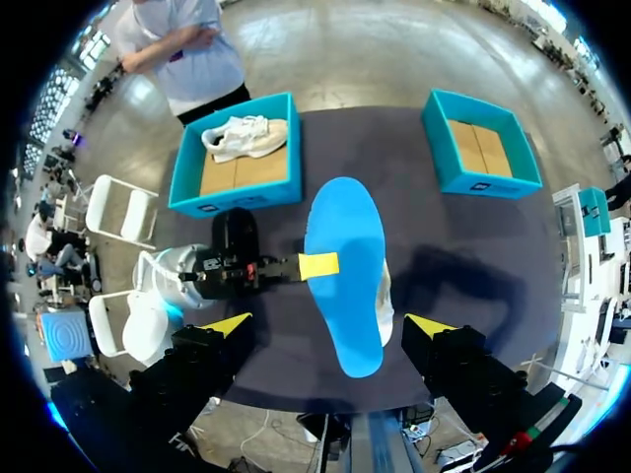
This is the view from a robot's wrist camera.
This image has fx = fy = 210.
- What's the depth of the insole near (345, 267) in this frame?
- 0.219 meters
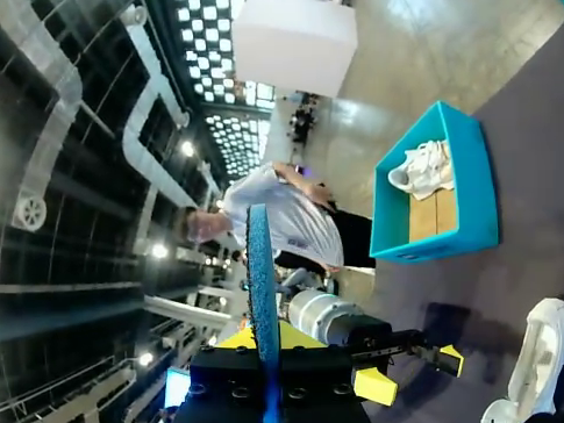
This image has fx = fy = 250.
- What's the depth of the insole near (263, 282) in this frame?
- 0.088 meters
